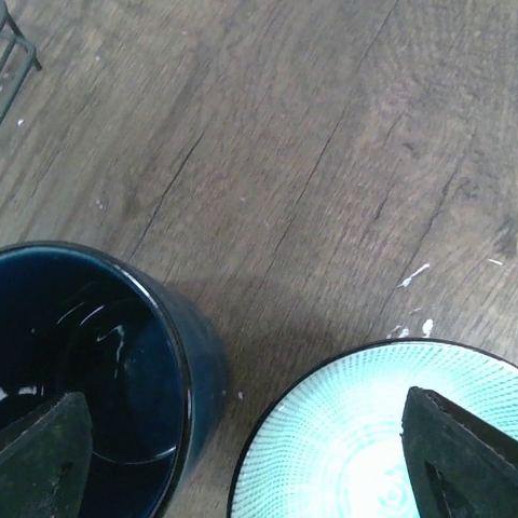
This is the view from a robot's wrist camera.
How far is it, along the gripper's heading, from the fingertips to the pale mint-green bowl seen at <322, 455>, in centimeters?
around 4.4 centimeters

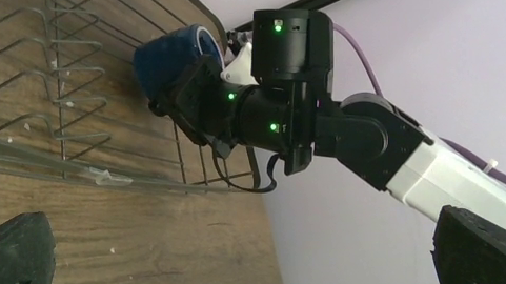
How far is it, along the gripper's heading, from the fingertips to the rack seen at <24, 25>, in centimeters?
around 32.2 centimeters

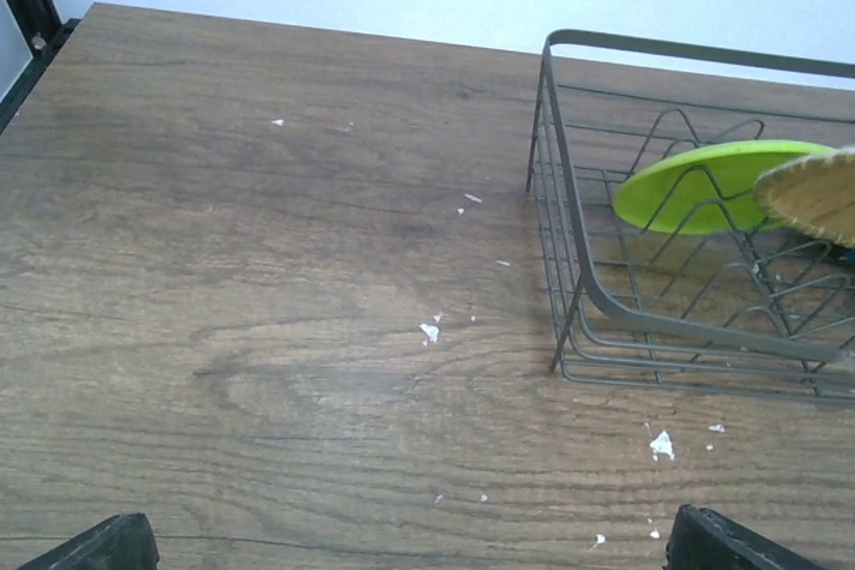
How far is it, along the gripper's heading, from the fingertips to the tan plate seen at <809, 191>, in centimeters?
around 23.8 centimeters

